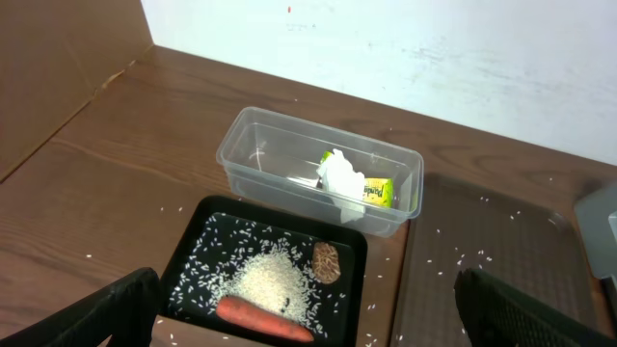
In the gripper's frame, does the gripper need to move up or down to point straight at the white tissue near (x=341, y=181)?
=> Down.
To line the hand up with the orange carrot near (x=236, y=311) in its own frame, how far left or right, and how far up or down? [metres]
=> 0.10m left, 0.27m down.
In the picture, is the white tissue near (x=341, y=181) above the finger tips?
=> Yes.
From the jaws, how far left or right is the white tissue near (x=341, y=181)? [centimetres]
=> 5cm right.
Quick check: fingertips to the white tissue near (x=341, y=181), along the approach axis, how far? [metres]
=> 0.41m.
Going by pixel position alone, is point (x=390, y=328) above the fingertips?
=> No.
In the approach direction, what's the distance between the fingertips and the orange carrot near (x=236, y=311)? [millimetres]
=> 216mm.
